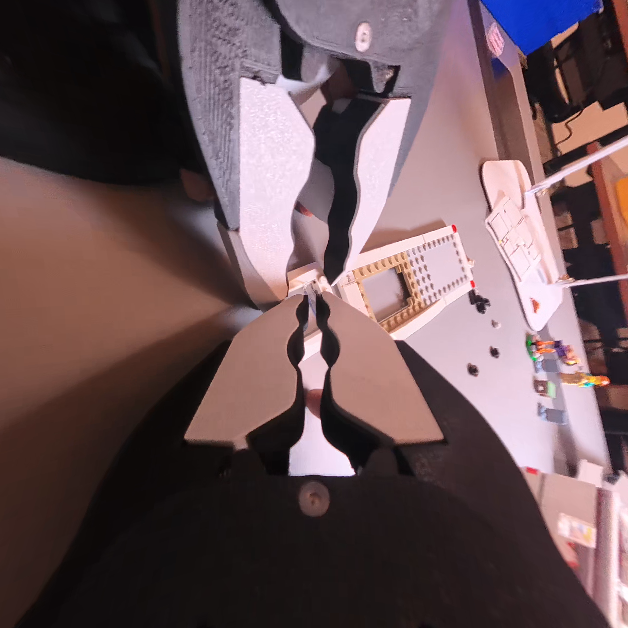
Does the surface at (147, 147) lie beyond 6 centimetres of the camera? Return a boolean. true
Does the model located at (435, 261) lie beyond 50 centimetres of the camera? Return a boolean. false
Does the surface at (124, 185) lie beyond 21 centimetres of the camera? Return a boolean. false
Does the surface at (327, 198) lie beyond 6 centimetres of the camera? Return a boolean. true
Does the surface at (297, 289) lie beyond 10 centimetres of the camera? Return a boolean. true
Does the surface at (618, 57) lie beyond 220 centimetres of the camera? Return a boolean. false
